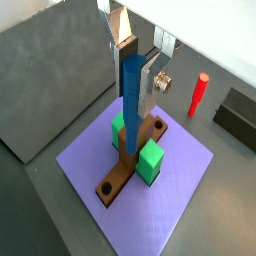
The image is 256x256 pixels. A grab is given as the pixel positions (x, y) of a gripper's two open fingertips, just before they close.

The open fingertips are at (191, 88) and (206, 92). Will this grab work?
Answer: Yes

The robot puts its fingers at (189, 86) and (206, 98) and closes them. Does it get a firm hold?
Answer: Yes

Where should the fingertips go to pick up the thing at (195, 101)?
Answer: [[190, 86], [208, 95]]

